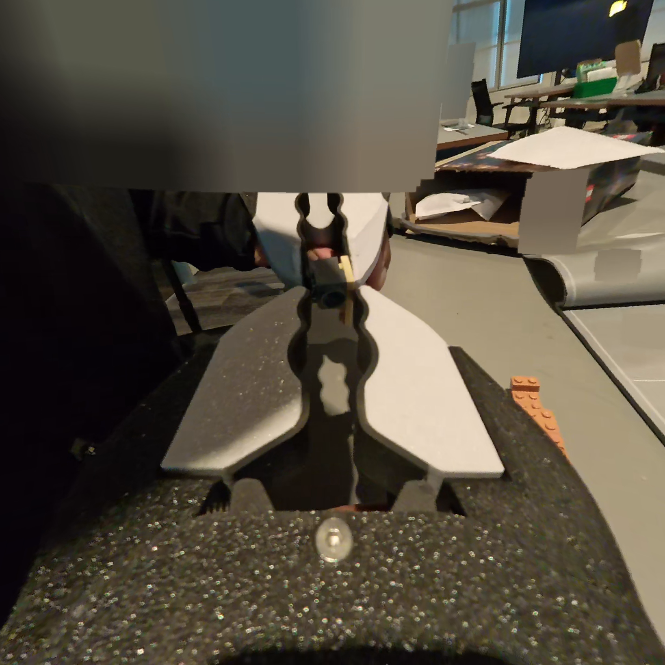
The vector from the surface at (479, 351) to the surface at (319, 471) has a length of 0.161 m.
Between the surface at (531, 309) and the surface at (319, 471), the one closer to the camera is the surface at (319, 471).
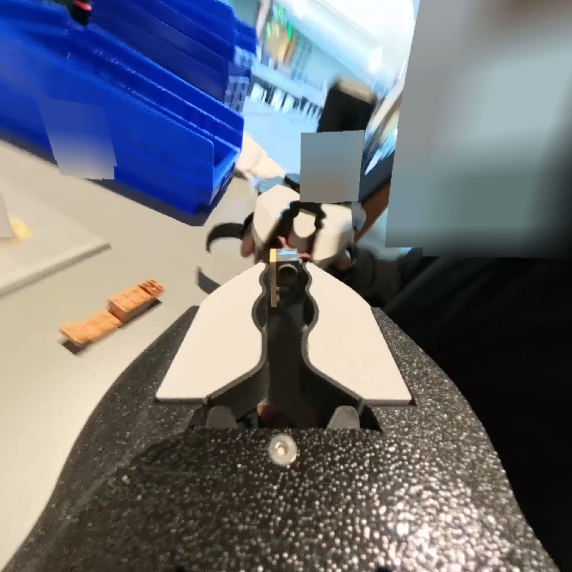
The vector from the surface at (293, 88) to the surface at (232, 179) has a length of 5.798 m.
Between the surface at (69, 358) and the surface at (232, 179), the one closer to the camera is the surface at (69, 358).
